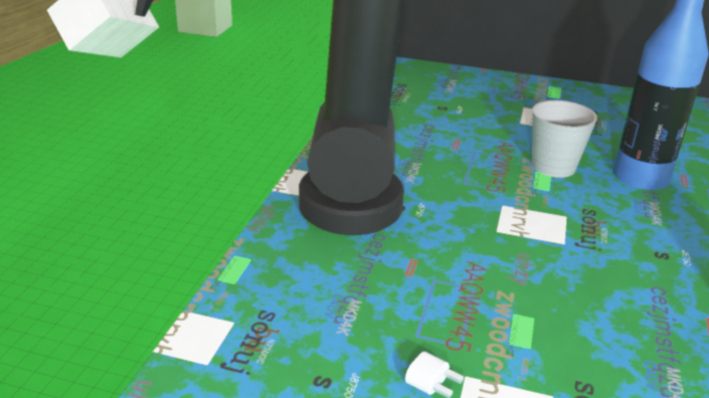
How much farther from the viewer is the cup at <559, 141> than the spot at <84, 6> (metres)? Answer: Around 0.218 metres
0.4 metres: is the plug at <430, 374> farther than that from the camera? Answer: Yes
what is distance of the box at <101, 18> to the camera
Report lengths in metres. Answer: Around 0.777 metres
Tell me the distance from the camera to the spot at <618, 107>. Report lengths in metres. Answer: Around 1.247 metres
